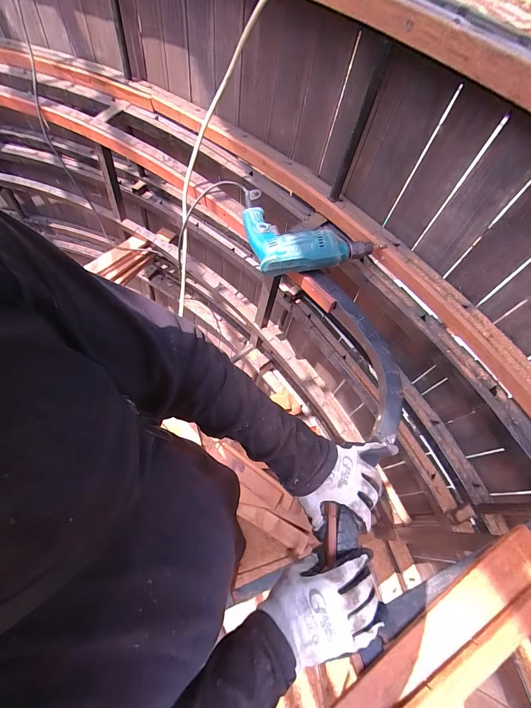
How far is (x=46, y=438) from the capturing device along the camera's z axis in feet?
0.52

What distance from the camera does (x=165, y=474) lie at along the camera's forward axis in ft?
0.95

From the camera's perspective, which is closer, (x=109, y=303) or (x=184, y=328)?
(x=109, y=303)

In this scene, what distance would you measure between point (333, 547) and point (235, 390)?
0.811ft

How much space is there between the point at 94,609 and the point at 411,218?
0.69m

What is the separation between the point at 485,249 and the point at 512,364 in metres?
0.20

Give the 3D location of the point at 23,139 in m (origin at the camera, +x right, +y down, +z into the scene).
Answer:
(-0.857, -0.757, 1.101)

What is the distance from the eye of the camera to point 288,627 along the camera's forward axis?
33.7 centimetres

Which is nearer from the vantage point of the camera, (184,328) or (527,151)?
(184,328)

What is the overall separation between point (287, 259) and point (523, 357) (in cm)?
43.3

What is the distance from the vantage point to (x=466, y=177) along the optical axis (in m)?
0.50

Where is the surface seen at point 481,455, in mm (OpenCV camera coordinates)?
(439, 206, 633)

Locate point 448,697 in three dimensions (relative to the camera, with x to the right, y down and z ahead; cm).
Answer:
(19.5, 36.6, 33.2)

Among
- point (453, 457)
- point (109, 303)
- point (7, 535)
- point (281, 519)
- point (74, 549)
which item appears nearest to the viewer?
point (7, 535)

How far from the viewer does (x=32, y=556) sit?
0.14 metres

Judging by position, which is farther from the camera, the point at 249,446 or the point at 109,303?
the point at 249,446

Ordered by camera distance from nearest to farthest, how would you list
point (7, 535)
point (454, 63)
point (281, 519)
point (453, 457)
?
point (7, 535) → point (454, 63) → point (453, 457) → point (281, 519)

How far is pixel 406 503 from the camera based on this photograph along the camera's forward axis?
0.82 meters

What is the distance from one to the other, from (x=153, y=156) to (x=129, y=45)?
1.082 ft

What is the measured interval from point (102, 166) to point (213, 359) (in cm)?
95.8

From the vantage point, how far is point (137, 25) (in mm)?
808

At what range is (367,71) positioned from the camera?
525 millimetres

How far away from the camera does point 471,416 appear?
24.48 inches
